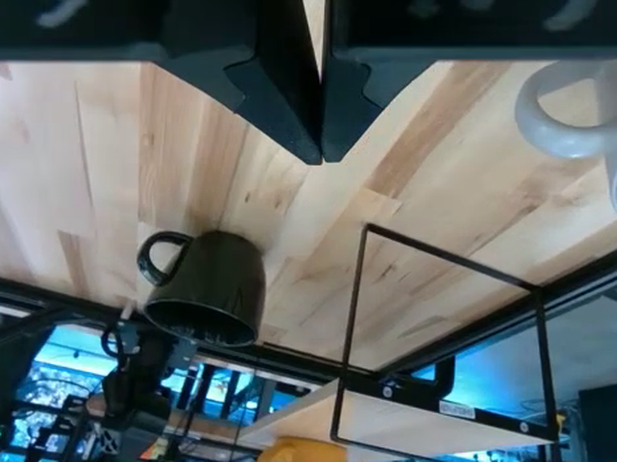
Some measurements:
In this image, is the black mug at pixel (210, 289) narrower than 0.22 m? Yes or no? Yes.
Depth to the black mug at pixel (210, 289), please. It's about 0.384 m away.
